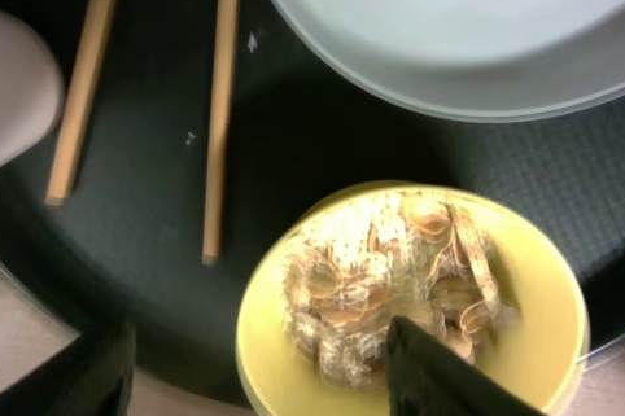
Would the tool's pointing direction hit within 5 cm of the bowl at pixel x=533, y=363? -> No
